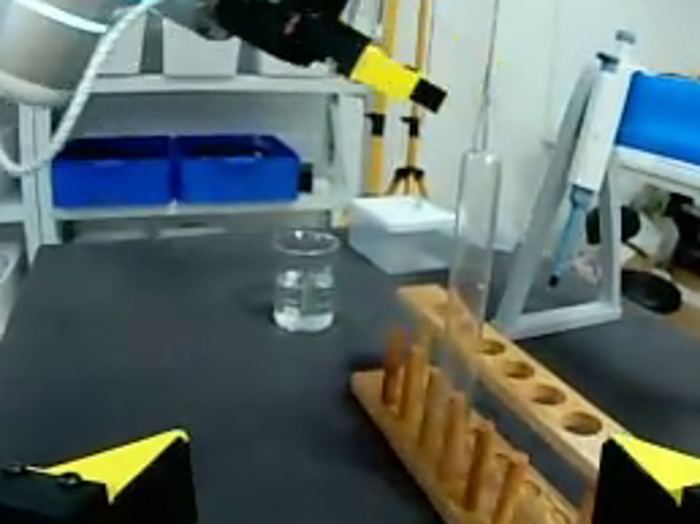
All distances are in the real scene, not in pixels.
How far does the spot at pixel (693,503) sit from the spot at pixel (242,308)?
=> 21.7 inches
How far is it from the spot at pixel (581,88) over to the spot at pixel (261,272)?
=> 16.6 inches
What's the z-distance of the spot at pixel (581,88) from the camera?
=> 19.0 inches
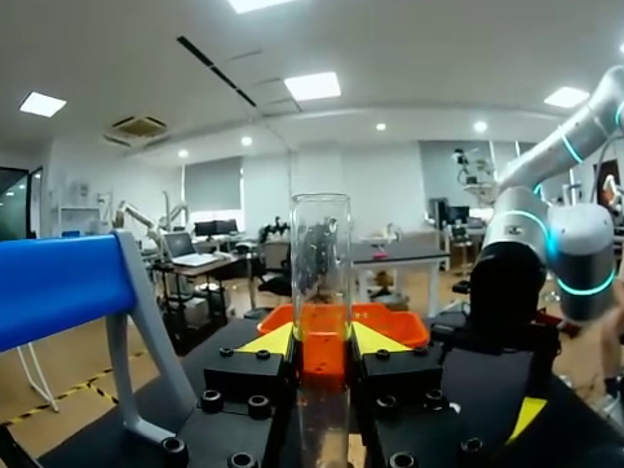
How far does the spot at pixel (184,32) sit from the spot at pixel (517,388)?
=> 106.2 inches
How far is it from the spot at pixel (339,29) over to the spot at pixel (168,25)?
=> 56.2 inches
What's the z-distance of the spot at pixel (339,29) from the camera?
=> 72.8 inches
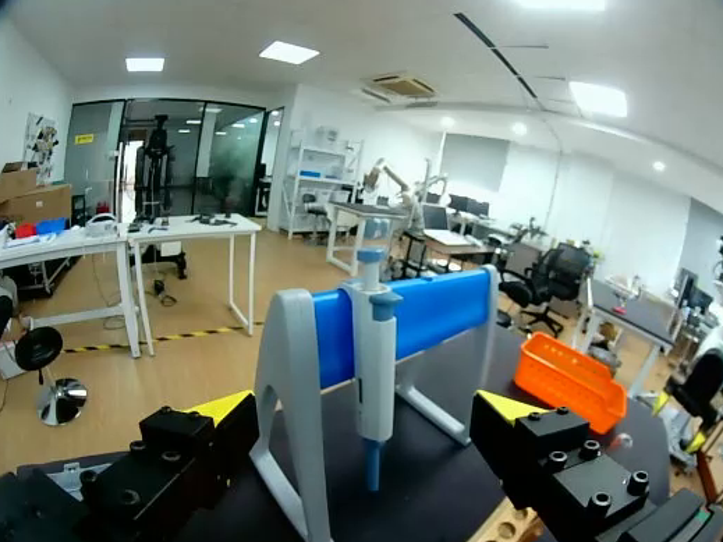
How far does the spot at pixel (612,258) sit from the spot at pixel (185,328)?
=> 221.8 inches
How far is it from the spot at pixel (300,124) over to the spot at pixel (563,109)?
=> 151.2 inches
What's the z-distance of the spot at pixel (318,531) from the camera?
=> 7.9 inches
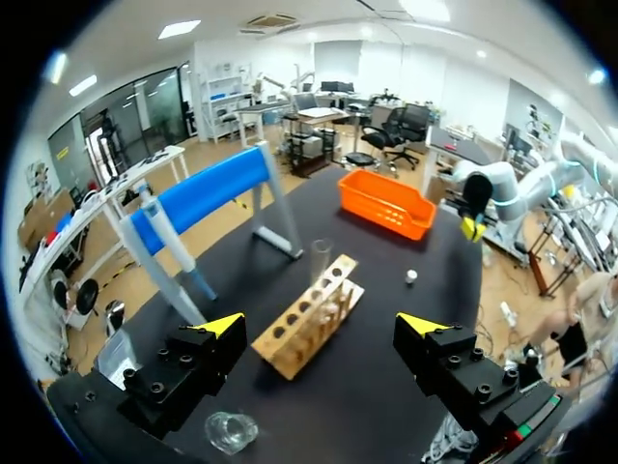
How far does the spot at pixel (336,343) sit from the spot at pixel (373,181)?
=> 20.6 inches
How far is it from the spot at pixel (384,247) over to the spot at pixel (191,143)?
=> 205.4 inches
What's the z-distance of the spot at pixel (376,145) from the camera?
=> 77.6 inches
